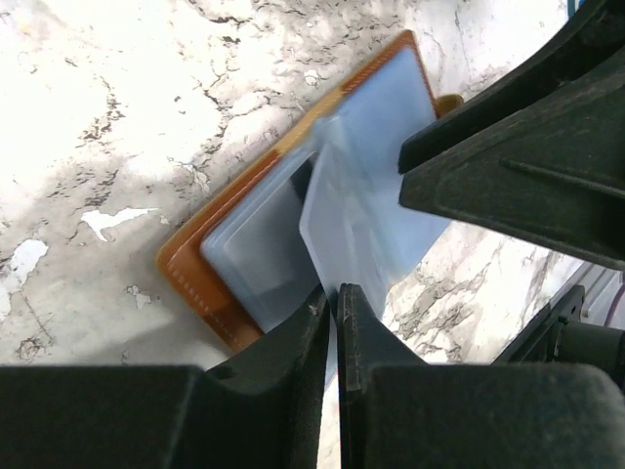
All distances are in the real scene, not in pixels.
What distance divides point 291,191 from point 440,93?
143 mm

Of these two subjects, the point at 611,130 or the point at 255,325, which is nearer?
the point at 611,130

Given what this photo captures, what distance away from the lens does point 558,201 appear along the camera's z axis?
0.437ft

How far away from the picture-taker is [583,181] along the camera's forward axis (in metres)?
0.124

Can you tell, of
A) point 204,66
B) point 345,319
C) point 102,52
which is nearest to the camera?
point 345,319

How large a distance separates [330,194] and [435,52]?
13.8 centimetres

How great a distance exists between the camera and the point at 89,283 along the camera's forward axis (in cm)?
12.9

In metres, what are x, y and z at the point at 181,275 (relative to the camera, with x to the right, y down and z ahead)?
(-0.040, 0.013, 0.135)

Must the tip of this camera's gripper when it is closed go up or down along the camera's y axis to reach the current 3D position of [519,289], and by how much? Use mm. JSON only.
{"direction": "down", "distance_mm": 27}

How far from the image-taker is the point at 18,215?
0.385 feet

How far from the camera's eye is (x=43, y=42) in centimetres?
11.9

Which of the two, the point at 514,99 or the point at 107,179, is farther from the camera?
the point at 514,99

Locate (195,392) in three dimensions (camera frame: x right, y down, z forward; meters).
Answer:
(-0.009, 0.013, 0.035)

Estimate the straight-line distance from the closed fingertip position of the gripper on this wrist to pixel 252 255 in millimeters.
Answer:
31

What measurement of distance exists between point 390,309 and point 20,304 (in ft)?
0.529

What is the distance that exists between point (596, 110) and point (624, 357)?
12.79 inches

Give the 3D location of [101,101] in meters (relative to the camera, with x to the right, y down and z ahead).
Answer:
(-0.060, -0.038, 0.128)

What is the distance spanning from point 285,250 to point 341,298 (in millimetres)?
34

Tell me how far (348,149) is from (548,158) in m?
0.075

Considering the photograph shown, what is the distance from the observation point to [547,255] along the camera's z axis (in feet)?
1.275

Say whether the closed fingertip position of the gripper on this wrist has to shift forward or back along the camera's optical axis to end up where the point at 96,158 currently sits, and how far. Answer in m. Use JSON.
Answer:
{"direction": "back", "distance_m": 0.020}

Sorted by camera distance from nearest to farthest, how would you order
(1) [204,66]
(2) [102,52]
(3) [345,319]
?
(3) [345,319]
(2) [102,52]
(1) [204,66]

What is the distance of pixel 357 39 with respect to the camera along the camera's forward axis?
0.197 m

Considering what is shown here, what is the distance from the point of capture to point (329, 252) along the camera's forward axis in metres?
0.143

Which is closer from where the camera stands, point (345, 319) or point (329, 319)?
point (345, 319)

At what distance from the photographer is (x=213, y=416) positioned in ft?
0.128

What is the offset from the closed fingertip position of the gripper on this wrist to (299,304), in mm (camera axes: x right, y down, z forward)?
(-13, 6, 13)
